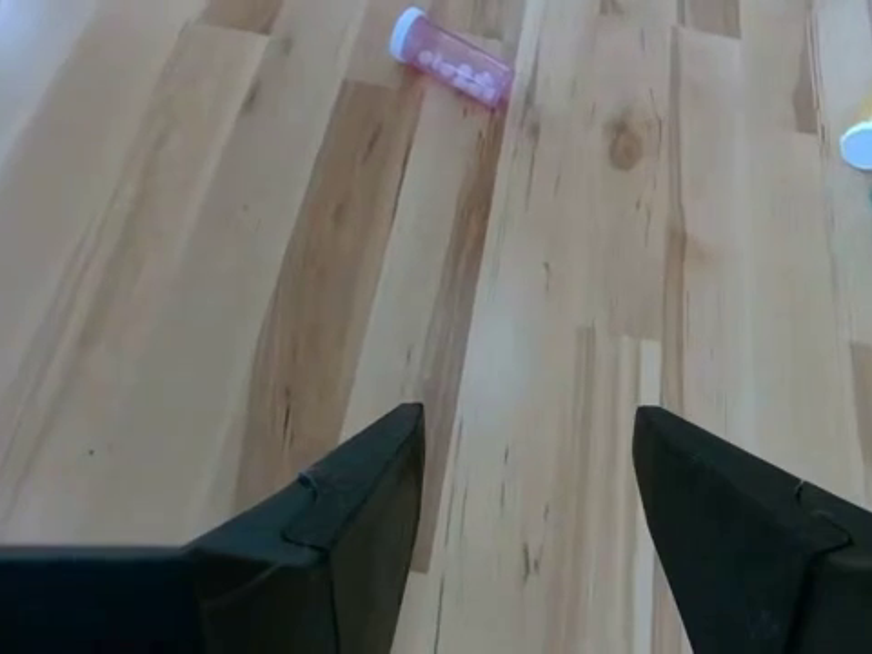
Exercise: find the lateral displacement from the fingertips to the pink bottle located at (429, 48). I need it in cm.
left: 4.1 centimetres
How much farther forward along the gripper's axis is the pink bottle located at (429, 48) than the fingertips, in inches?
9.4 inches
